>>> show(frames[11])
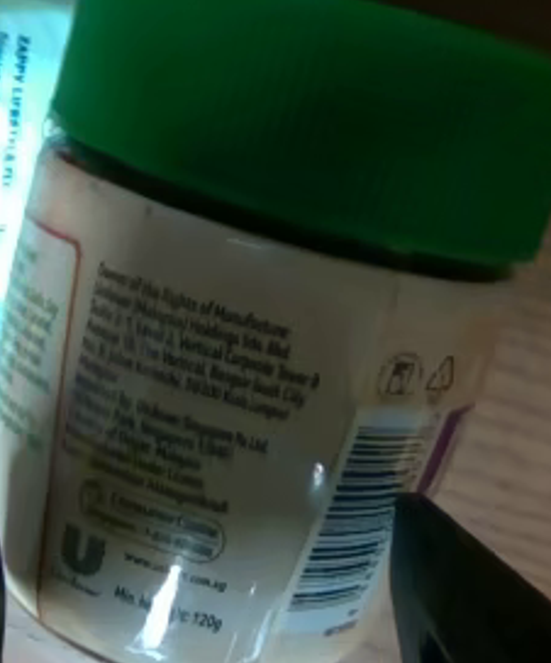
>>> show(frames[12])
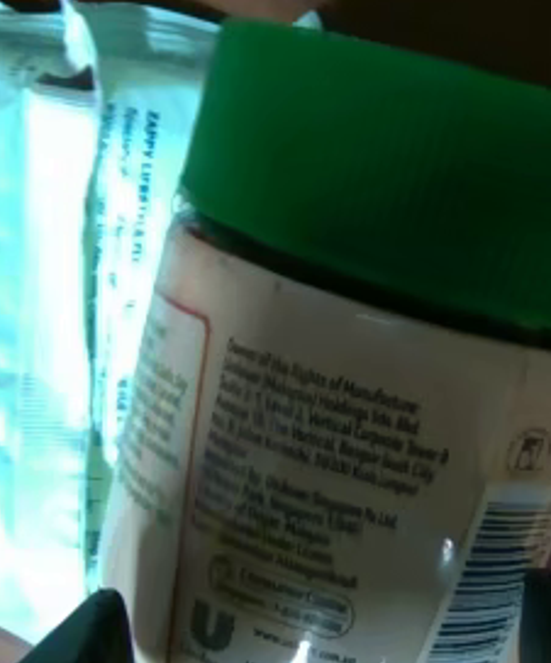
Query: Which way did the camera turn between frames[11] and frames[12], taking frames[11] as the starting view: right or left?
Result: Left.
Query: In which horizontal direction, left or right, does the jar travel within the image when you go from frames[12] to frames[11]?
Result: Left.
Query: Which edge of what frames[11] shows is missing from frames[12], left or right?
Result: Right.
